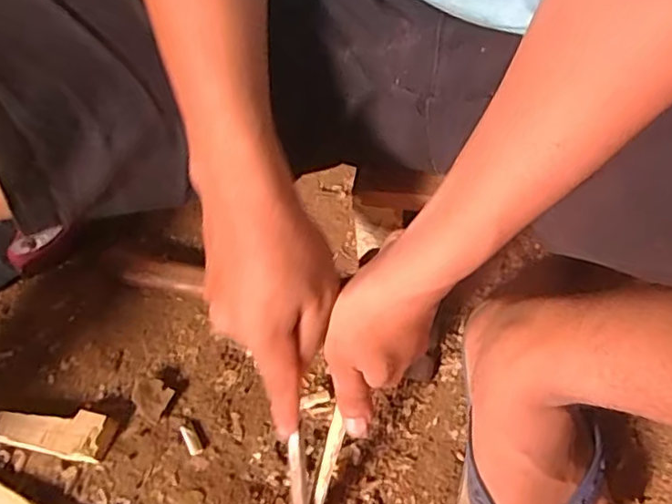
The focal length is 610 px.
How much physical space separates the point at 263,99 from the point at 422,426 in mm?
275

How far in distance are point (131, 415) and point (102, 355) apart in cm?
5.7

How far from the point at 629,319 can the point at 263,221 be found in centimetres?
18.2

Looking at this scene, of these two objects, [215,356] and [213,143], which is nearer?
[213,143]

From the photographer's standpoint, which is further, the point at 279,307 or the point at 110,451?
the point at 110,451

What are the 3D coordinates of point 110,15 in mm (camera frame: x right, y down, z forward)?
(-113, -118, 335)

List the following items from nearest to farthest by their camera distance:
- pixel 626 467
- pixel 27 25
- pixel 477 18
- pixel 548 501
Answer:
pixel 477 18 → pixel 27 25 → pixel 548 501 → pixel 626 467

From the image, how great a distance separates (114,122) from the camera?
34.2 centimetres

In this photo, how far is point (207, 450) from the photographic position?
1.483 feet

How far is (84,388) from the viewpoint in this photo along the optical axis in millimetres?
480

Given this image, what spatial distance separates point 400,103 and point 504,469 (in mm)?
229

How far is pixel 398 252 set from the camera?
321mm

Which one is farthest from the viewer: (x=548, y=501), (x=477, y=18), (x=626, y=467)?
(x=626, y=467)

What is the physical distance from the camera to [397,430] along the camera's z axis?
1.508ft

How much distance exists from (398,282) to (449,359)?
7.53 inches

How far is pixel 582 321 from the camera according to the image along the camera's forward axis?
0.32 meters

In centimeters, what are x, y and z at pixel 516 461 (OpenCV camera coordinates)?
(11.3, 13.2, 36.7)

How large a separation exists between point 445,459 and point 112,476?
0.24 metres

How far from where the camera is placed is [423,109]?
1.108ft

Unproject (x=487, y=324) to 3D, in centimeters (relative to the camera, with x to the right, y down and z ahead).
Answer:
(10.7, 5.2, 42.6)

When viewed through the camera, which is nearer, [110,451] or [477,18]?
[477,18]

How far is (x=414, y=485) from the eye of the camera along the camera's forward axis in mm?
437

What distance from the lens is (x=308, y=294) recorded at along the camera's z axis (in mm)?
332
